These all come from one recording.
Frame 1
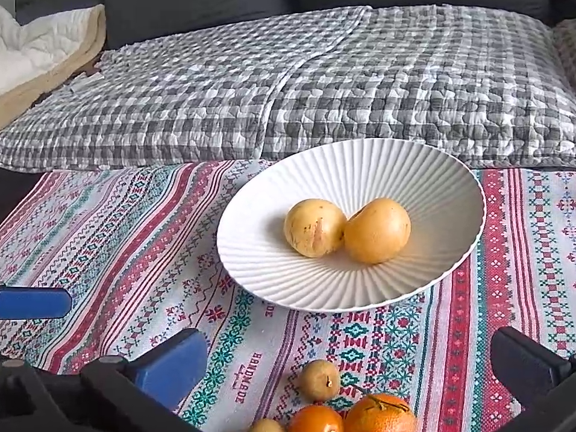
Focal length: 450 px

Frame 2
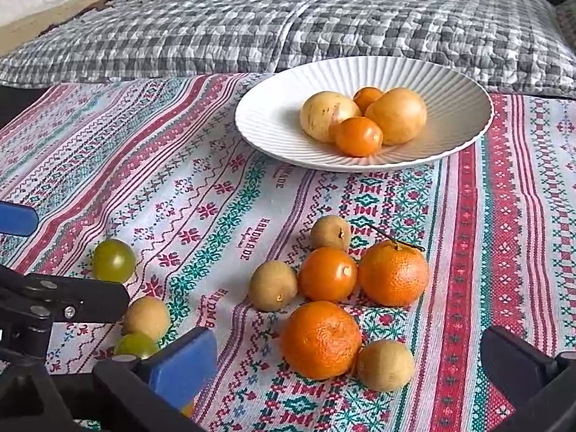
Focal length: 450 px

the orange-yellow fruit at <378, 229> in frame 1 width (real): 53 mm
